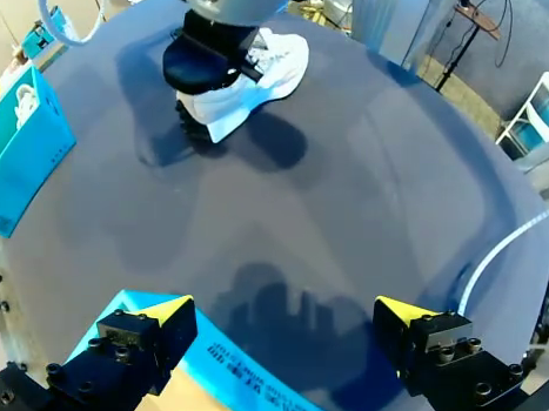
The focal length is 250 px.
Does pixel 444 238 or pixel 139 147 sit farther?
pixel 139 147

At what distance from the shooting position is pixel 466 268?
12.17 inches

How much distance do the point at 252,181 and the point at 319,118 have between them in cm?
16.4

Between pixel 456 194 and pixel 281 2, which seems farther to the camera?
pixel 456 194

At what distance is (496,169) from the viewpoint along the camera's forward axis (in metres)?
0.38

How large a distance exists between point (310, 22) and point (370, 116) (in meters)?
0.36

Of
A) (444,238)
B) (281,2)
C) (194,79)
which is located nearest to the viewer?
(281,2)

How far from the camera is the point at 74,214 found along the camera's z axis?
34.2 centimetres

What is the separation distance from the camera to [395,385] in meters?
0.25

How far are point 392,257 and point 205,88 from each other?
321mm

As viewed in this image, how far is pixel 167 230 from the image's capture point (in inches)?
13.13

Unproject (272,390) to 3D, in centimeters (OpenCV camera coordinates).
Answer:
(-0.5, 19.8, 21.2)

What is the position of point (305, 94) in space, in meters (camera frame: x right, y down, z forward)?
(0.055, -0.205, 0.424)

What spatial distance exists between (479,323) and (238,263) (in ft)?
1.34

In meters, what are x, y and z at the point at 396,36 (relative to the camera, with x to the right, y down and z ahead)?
(0.420, -0.595, 0.646)

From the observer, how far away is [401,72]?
0.46 metres

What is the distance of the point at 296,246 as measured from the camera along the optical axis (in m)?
0.33

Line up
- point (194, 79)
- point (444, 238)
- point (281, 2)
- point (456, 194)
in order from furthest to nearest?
point (456, 194) → point (444, 238) → point (194, 79) → point (281, 2)

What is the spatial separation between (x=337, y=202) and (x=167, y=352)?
0.31 metres

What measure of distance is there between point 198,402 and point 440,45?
2679mm

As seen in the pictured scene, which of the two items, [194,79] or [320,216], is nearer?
[194,79]

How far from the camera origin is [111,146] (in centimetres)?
39.0

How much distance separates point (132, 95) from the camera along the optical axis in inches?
17.19
